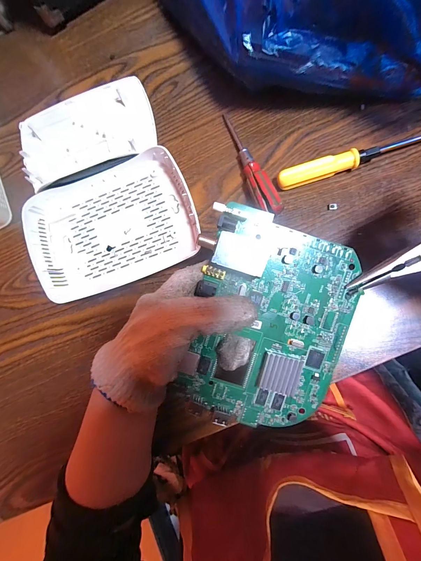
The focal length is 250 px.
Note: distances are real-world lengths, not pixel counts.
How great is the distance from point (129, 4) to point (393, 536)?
58.6cm

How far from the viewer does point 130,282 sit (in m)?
0.281

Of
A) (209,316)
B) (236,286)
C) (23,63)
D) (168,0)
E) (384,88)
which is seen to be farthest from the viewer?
(23,63)

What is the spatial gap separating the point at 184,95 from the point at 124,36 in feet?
0.402

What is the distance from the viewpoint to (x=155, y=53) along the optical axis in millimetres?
323

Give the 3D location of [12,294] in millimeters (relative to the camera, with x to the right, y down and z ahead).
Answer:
(-239, 18, 307)

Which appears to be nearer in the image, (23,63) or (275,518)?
(275,518)

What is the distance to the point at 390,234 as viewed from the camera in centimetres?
26.2

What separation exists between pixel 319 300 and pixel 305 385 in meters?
0.068

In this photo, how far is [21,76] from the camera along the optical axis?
0.345 m

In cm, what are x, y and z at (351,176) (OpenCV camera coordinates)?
(15.2, -11.3, 27.4)

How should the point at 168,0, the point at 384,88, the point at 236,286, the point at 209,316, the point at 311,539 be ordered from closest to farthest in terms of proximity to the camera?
the point at 209,316
the point at 236,286
the point at 311,539
the point at 384,88
the point at 168,0

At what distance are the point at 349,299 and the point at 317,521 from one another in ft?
0.693

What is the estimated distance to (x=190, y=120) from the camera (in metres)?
0.309

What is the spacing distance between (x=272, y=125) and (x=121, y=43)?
231 millimetres

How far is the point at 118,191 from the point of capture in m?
0.295

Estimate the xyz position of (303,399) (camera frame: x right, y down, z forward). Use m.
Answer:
(0.074, 0.095, 0.201)

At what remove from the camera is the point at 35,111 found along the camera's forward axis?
335mm

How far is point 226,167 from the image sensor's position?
293 millimetres

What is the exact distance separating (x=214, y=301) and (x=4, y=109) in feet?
1.339

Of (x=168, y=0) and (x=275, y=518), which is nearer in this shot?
(x=275, y=518)

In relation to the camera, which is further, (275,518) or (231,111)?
(231,111)

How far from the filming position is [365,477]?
188 millimetres
